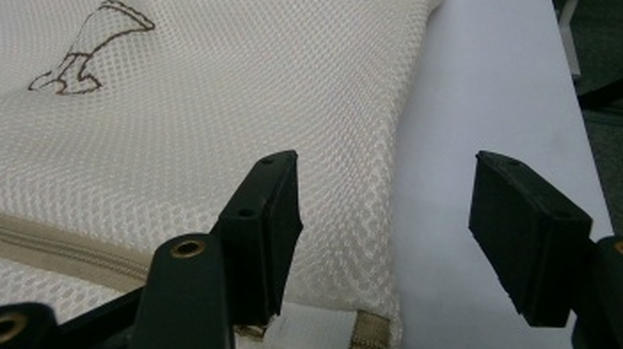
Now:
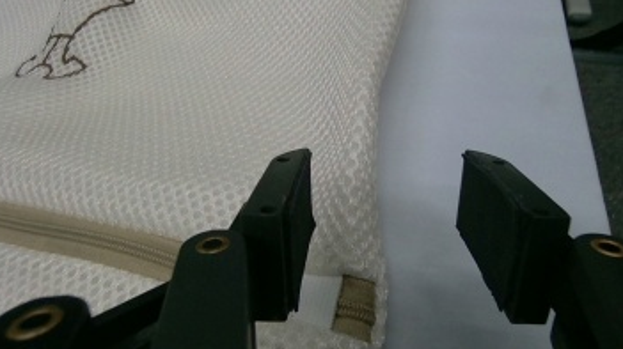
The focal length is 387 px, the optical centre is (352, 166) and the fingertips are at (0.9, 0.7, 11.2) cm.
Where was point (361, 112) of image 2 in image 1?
[380, 146]
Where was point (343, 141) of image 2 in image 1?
[361, 174]
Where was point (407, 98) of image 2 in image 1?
[422, 138]
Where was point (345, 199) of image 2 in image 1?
[363, 232]
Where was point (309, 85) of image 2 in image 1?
[326, 118]
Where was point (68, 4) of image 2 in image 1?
[90, 25]
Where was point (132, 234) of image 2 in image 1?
[136, 255]
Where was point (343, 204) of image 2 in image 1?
[361, 237]
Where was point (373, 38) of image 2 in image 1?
[393, 77]
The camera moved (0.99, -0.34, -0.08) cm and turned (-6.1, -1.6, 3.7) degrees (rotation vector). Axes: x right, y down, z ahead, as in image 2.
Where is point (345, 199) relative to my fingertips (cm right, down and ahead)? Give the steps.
In image 1: (363, 232)
Lens distortion: small
Without the rotation = (363, 232) rotated by (6.1, 1.6, -3.7) degrees = (377, 189)
Parallax in x = 377 − 345 = 32 px
Pixels from centre = 377 − 352 = 25 px
Depth = (focal length × move right − pixels from centre × move ahead) ÷ parallax = (387 × 0.99 − 25 × (-0.08)) ÷ 32 = (383.13 − (-2)) ÷ 32 = 385.13 ÷ 32 = 12.0 cm
Right of the camera = (x − centre x) × depth ÷ focal length = (345 − 352) × 12.0 ÷ 387 = -0.2 cm
Down from the camera = (y − centre y) × depth ÷ focal length = (199 − 166) × 12.0 ÷ 387 = 1.0 cm
Offset = (right, down, depth) − fingertips = (-0.2, 1.0, 12.0) − (0.9, 0.7, 11.2) = (-1.1, 0.3, 0.8) cm
Would the fingertips close on that exact spot? maybe
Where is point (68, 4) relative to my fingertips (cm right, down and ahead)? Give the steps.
In image 1: (90, 25)
Lens distortion: small
Without the rotation = (90, 25) rotated by (6.1, 1.6, -3.7) degrees = (85, -3)
Parallax in x = 85 − 68 = 17 px
Pixels from centre = 85 − 352 = -267 px
Depth = (focal length × move right − pixels from centre × move ahead) ÷ parallax = (387 × 0.99 − (-267) × (-0.08)) ÷ 17 = (383.13 − 21.36) ÷ 17 = 361.77 ÷ 17 = 21.3 cm
Right of the camera ≈ -15.8 cm
Down from the camera ≈ -9.0 cm
Offset = (right, down, depth) − fingertips = (-15.8, -9.0, 21.3) − (0.9, 0.7, 11.2) = (-16.7, -9.7, 10.1) cm
Would the fingertips close on that exact spot? no
